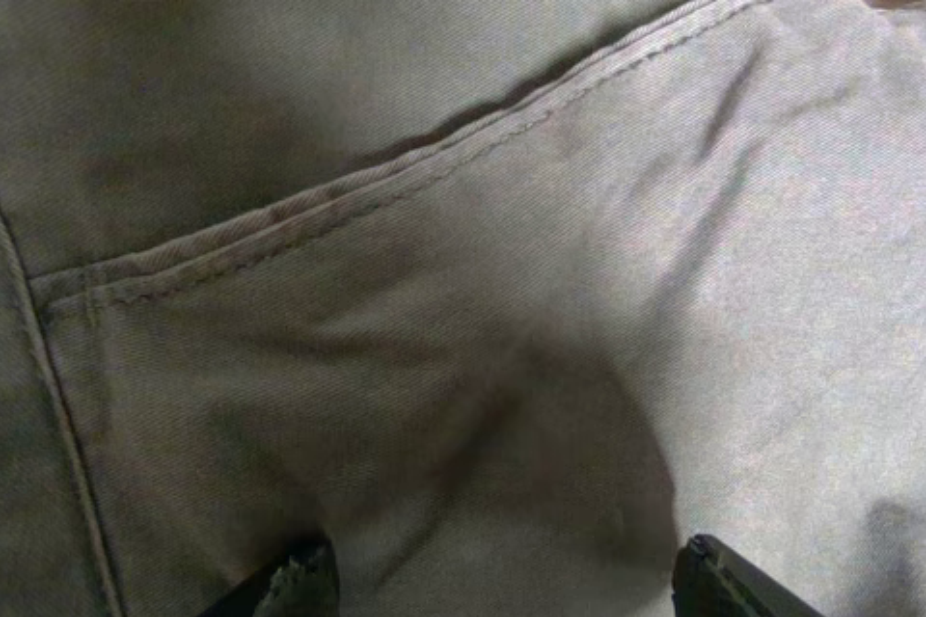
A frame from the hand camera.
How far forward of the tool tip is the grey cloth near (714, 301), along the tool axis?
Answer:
0.048 m
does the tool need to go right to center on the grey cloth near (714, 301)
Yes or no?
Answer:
yes
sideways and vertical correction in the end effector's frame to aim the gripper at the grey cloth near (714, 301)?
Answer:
right by 0.043 m, then up by 0.024 m
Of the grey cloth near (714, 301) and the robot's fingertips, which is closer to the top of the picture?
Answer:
the grey cloth near (714, 301)
